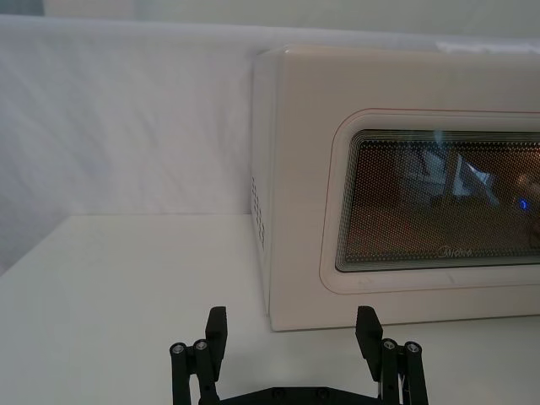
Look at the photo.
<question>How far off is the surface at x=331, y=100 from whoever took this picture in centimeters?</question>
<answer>21.4</answer>
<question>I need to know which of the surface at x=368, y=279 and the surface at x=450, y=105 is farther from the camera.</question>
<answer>surface at x=368, y=279</answer>
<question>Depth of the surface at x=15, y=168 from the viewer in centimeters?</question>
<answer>50.8</answer>
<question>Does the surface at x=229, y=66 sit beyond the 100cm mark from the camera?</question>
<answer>no</answer>
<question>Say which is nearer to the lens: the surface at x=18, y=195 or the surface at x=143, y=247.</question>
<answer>surface at x=143, y=247</answer>
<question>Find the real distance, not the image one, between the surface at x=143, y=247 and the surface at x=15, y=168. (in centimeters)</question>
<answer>25.1</answer>
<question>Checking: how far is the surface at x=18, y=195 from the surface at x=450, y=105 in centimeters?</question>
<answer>60.5</answer>
